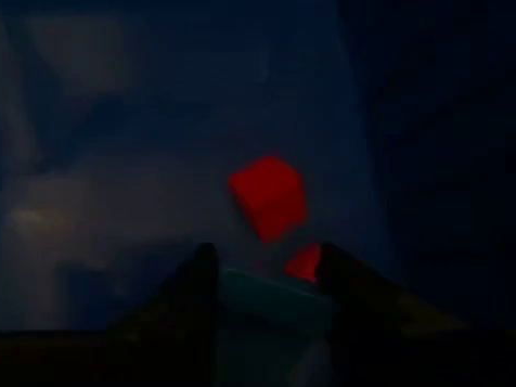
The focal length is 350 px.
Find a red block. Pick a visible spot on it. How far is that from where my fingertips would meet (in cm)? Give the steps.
Where the fingertips would meet: at (264, 257), depth ≈ 10.9 cm
Red block: at (267, 189), depth ≈ 18.3 cm
Ahead = object depth - fingertip depth = 18.3 - 10.9 = 7.4 cm
Right of the fingertips ≈ 0.9 cm
Down from the fingertips ≈ -2.3 cm
Distance = sqrt(ahead^2 + right^2 + down^2) = sqrt(7.4^2 + 0.9^2 + (-2.3)^2) = 7.8 cm
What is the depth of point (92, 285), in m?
0.172
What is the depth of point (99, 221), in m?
0.179
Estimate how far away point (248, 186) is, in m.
0.185
